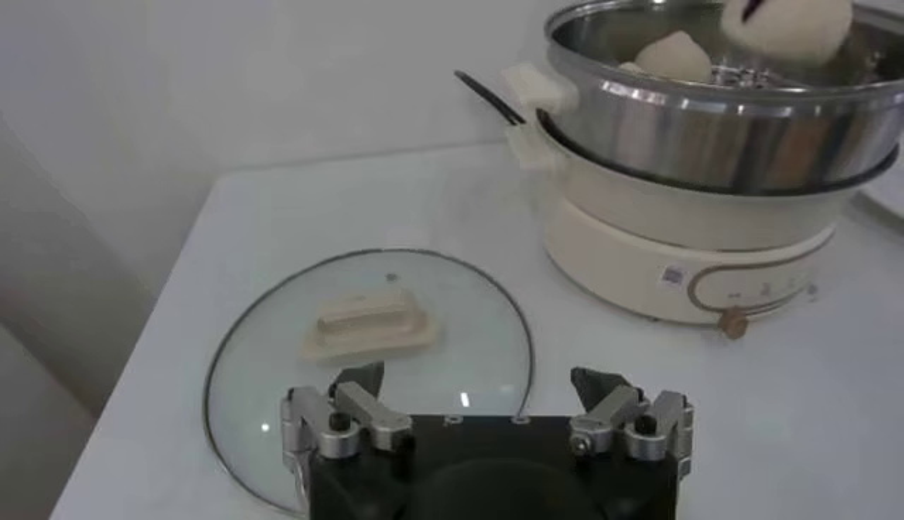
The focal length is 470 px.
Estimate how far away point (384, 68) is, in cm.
61.0
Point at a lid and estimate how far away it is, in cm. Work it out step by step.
Location: (406, 303)
Endpoints: (204, 431), (510, 298)
Size in the image = sqrt((510 - 204)**2 + (431 - 298)**2) = 334 px
Physical size ~ 27.7 cm
Distance from the camera = focal length * physical size / size in the image = 470 * 27.7 / 334 = 39.0 cm
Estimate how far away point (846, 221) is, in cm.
53.8
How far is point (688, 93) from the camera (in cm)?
30.3
